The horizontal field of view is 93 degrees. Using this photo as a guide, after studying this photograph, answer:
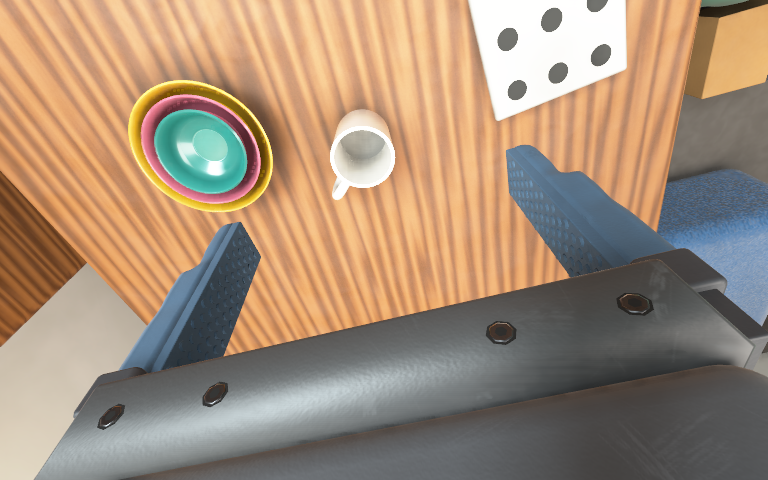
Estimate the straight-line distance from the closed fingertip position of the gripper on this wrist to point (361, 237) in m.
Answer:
0.38

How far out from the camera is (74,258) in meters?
0.64

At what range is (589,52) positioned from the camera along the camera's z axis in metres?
0.39

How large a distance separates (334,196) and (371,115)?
0.10m

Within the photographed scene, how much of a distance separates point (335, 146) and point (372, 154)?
8.7 cm

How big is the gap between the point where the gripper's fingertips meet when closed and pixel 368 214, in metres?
0.35

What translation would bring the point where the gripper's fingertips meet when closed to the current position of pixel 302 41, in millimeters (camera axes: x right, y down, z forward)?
(-82, -196, 231)

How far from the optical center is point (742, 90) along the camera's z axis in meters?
1.23

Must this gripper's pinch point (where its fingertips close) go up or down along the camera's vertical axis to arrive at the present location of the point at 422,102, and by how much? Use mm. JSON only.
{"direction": "up", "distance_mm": 147}

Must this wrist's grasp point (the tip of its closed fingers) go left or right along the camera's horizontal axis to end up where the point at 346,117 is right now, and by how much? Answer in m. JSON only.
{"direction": "left", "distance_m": 0.038}

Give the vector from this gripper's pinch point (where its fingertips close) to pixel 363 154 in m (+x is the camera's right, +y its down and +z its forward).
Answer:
(-0.021, -0.092, 0.298)

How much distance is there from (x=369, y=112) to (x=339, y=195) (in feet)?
0.33

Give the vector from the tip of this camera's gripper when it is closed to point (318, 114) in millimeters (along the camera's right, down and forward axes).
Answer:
(-73, -134, 274)

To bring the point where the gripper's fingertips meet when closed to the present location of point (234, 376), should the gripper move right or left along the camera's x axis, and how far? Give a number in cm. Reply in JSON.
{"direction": "left", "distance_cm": 2.3}

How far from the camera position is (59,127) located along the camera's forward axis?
42.1 centimetres

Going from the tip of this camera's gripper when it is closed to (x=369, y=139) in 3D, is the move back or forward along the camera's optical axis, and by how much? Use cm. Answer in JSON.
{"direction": "forward", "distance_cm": 28.8}

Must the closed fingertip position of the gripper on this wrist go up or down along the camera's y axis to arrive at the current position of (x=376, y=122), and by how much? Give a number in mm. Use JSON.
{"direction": "up", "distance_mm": 111}

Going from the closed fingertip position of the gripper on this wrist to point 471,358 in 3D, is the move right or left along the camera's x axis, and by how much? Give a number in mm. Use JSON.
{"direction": "right", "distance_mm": 18}

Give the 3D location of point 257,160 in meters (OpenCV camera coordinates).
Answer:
(-0.141, -0.089, 0.405)

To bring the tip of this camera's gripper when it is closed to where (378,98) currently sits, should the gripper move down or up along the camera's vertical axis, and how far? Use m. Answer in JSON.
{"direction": "up", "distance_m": 0.150}
